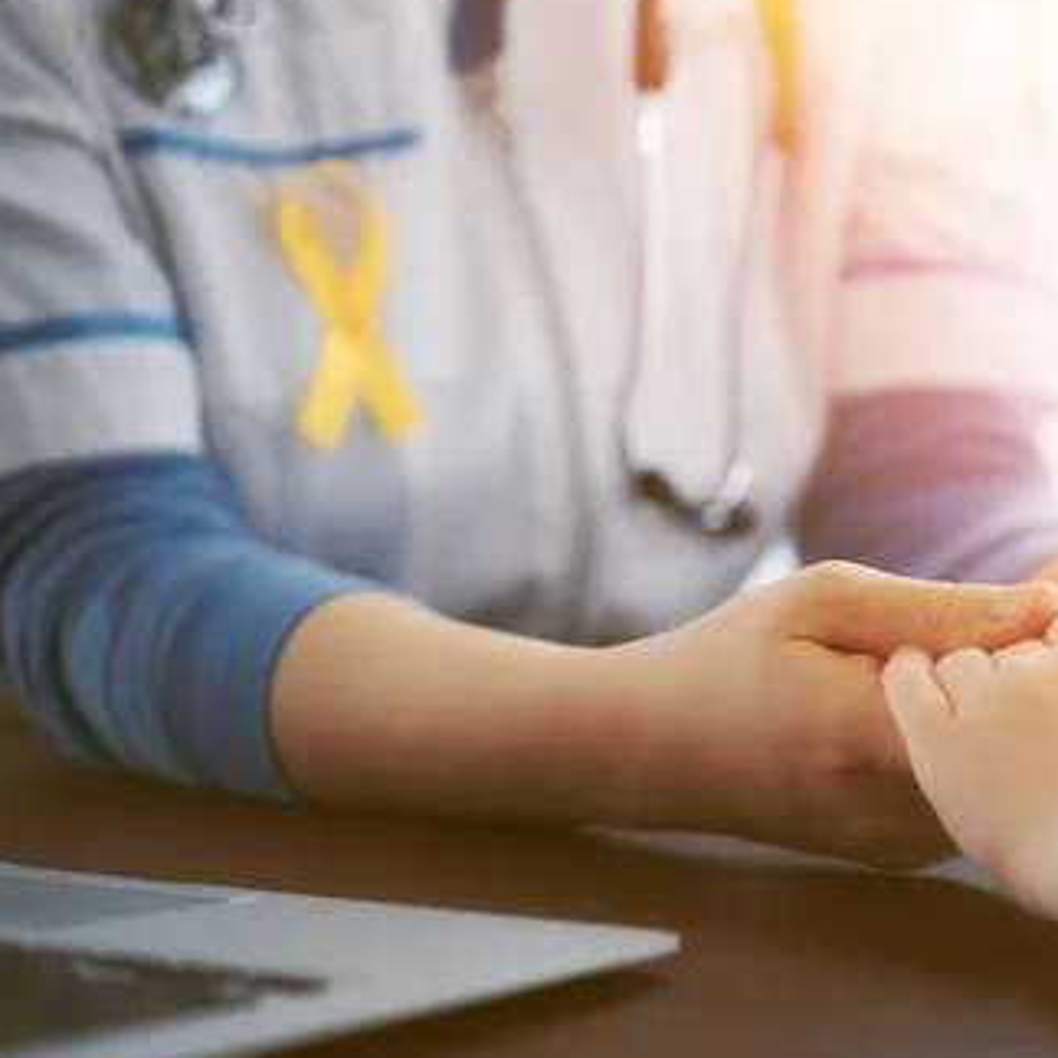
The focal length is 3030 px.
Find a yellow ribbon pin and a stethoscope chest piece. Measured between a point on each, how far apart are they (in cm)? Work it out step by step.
Yellow ribbon pin: at (345, 306), depth ≈ 104.7 cm
Stethoscope chest piece: at (178, 27), depth ≈ 101.9 cm
Gap across the image ≈ 10.5 cm
Depth gap = 104.7 − 101.9 = 2.8 cm
Distance = √(gap across the image² + depth gap²) = √(10.5² + 2.8²) = 10.9 cm
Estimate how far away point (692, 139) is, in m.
1.102
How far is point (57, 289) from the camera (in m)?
0.975
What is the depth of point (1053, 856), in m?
0.681
